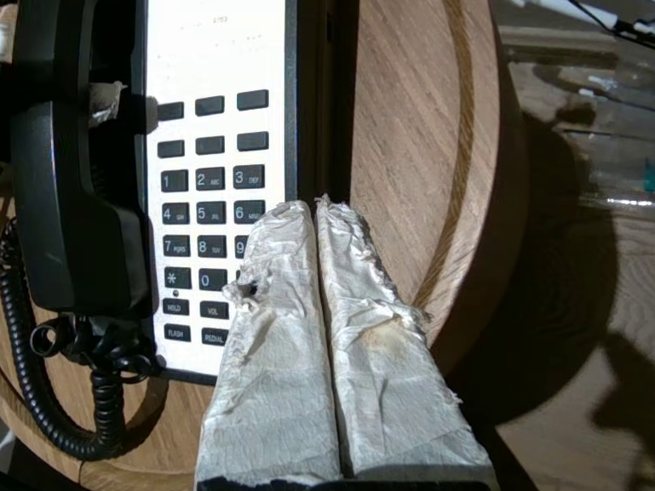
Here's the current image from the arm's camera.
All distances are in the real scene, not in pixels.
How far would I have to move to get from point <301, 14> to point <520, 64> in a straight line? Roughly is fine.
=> 64 centimetres
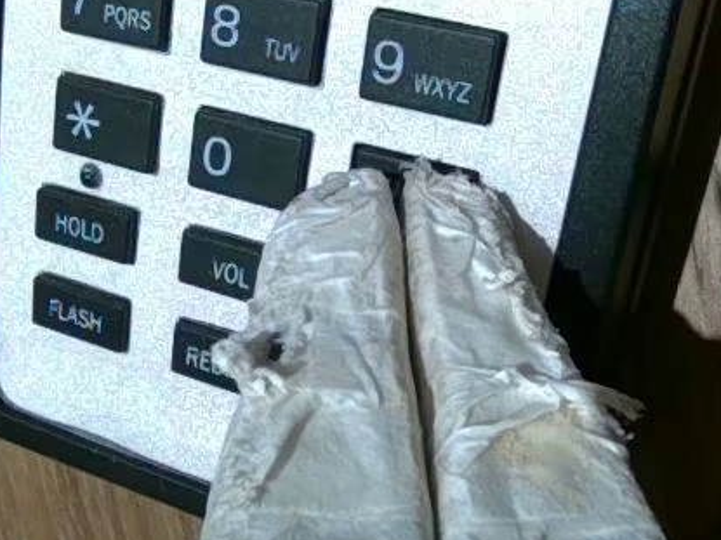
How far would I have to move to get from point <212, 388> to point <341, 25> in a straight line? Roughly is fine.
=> 5 centimetres
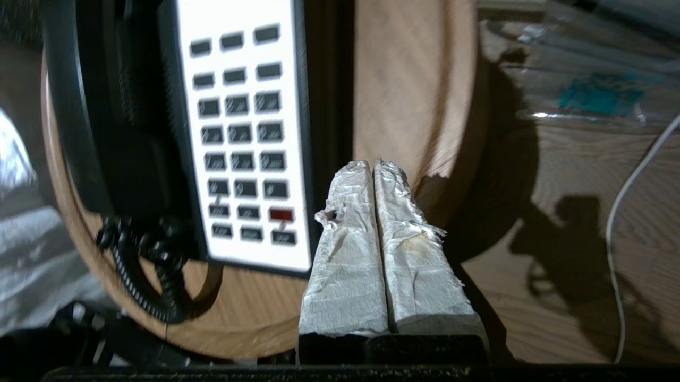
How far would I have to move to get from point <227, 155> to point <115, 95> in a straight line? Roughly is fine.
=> 6 centimetres
